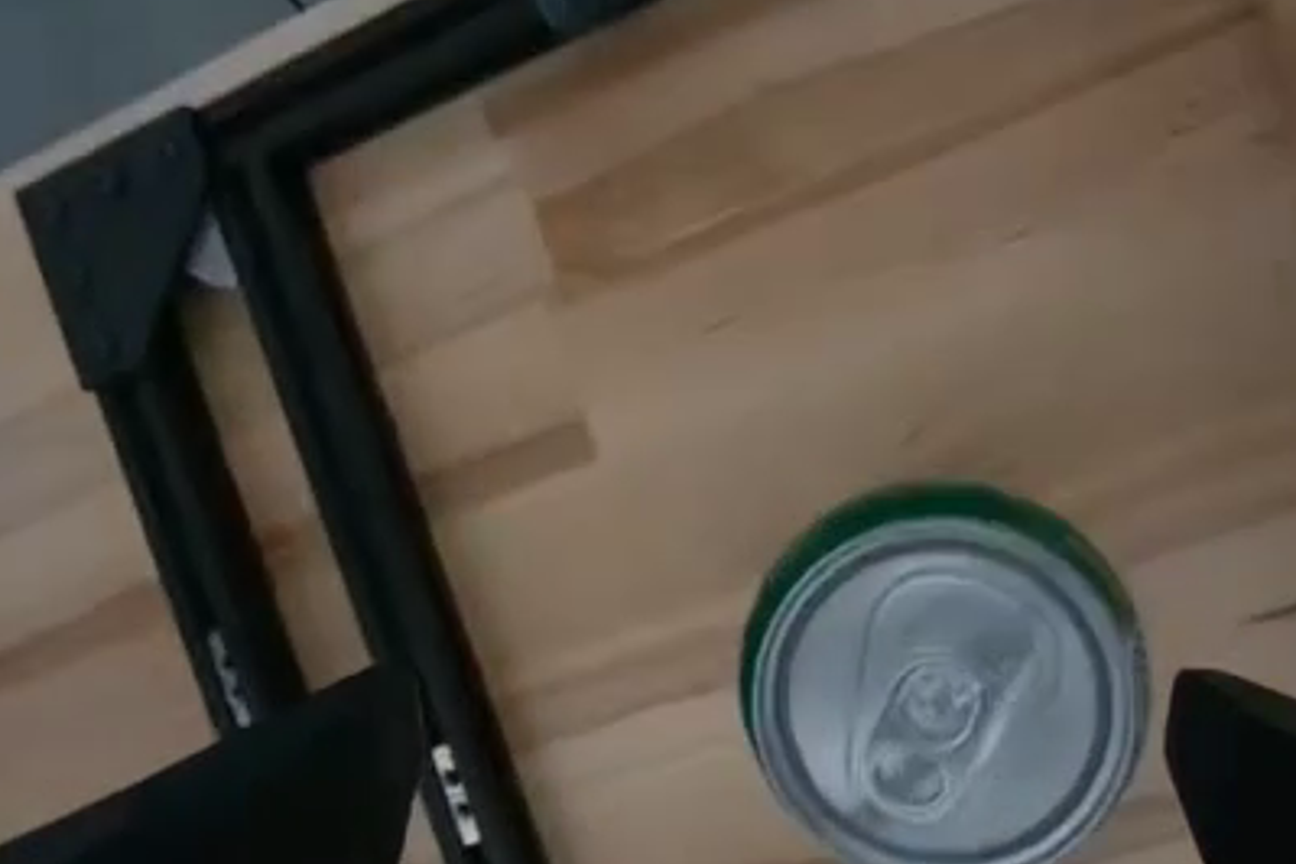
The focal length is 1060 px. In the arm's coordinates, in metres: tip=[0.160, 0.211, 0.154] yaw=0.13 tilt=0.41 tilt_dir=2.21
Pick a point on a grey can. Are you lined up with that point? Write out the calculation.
Grey can: pixel (946, 690)
Going straight down, the gripper lands at: (860, 675)
Gap right in the image ≈ 0.012 m
Gap up in the image ≈ -0.003 m
Image right, in the arm's axes = (cos(yaw), sin(yaw)) = (cos(0.13), sin(0.13)) = (0.992, 0.130)
Image up, in the arm's axes = (-sin(yaw), cos(yaw)) = (-0.130, 0.992)
Move = gap right * image right + gap up * image up = 0.012 * (0.992, 0.130) + (-0.003) * (-0.130, 0.992) = (0.012, -0.001) m
New position = tip + move = (0.160, 0.211) + (0.012, -0.001) = (0.172, 0.210) m
Length of the move = sqrt(0.012^2 + (-0.001)^2) = 0.012 m
Lined up (within 0.02 m)? 0.012 < 0.02, so yes
